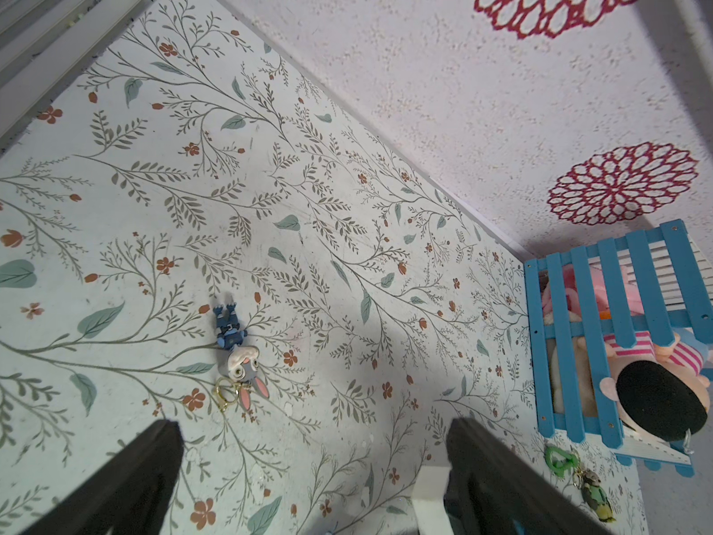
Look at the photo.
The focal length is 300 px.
Which of the two, the point at (505, 38) or the point at (72, 198), is further from the camera?
[A] the point at (505, 38)
[B] the point at (72, 198)
Answer: [A] the point at (505, 38)
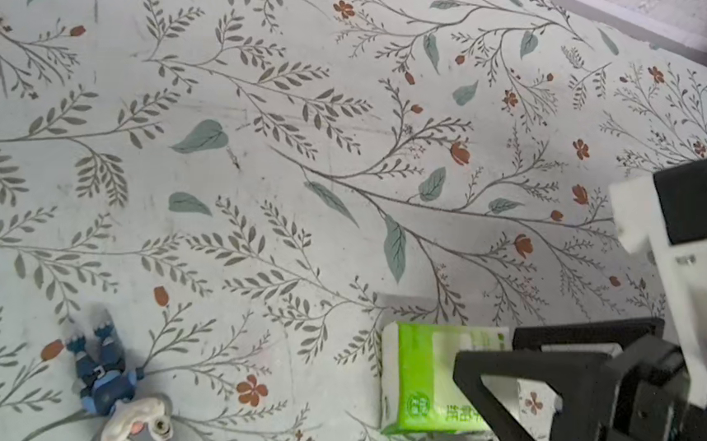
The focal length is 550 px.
Which of the two, the point at (601, 169) or the point at (271, 138), is further from the camera?
[A] the point at (601, 169)
[B] the point at (271, 138)
Answer: [A] the point at (601, 169)
